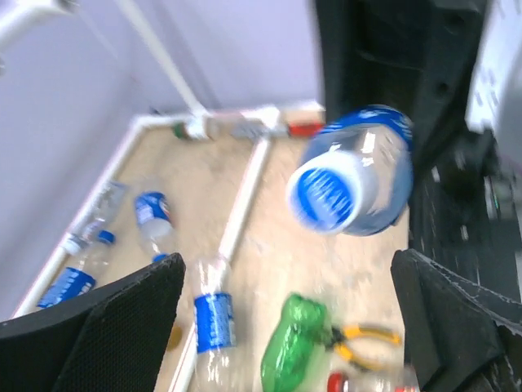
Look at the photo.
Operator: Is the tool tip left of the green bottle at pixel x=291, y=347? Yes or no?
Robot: No
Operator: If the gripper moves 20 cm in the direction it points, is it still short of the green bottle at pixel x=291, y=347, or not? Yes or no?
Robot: No
